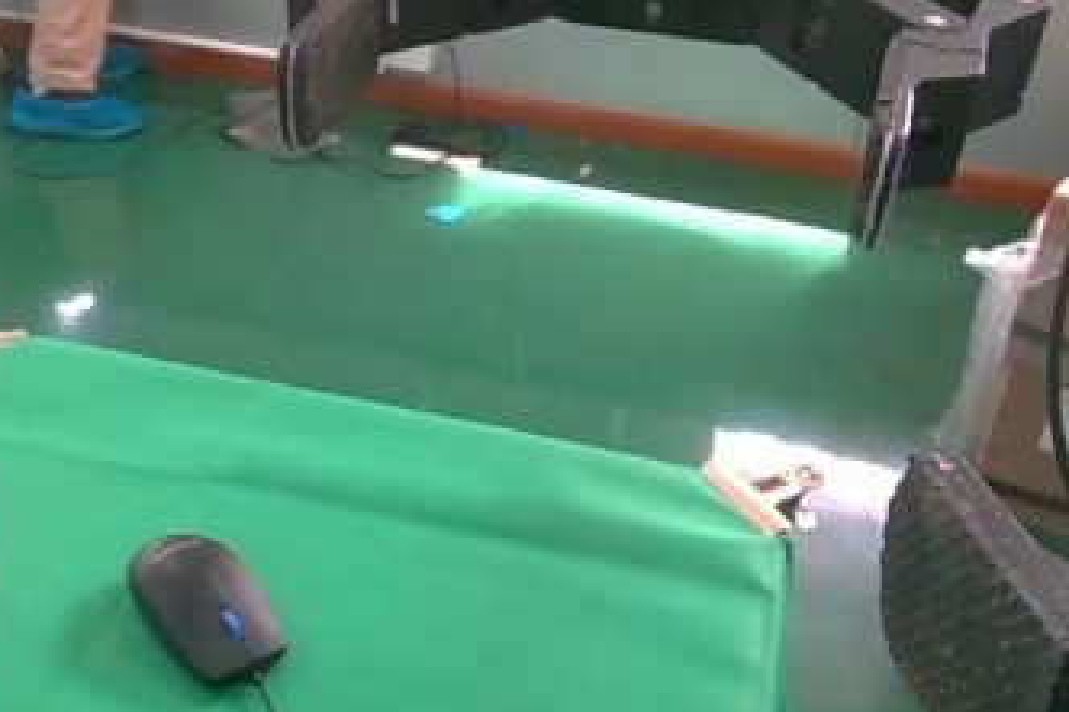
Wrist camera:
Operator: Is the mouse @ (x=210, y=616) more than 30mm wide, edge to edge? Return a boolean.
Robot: True
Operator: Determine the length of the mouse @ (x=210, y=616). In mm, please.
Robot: 91
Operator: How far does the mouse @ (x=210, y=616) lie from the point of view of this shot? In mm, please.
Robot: 716
